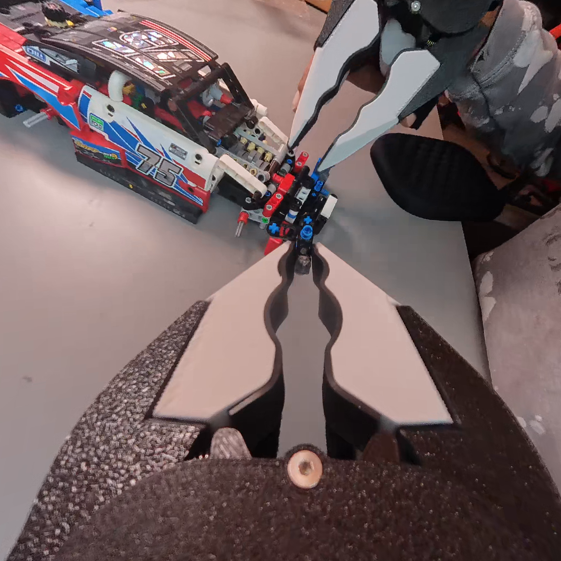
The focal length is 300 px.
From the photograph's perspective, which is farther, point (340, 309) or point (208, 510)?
point (340, 309)

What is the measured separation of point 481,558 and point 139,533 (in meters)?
0.049

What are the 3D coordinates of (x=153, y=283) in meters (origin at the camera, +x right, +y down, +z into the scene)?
(-0.082, 0.002, 0.205)

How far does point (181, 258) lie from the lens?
22.0cm

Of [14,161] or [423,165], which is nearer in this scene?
[14,161]

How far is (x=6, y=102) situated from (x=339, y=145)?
238 mm

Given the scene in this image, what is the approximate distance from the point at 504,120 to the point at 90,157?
406 millimetres

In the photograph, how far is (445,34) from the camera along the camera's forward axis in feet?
0.584

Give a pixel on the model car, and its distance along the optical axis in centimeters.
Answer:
(122, 113), 20.7 centimeters

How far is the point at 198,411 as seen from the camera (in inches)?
2.63

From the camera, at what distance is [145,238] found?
0.220 metres

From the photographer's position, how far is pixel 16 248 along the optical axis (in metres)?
0.194

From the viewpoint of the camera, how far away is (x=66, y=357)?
0.173 metres

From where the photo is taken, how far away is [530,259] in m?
0.246

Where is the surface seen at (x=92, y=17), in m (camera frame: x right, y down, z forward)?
(-0.140, -0.199, 0.237)

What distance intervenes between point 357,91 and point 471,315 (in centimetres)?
34.7

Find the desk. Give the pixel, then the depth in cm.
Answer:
[65,306], 18.5 cm

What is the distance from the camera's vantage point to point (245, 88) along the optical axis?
13.43 inches

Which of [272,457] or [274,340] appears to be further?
[272,457]
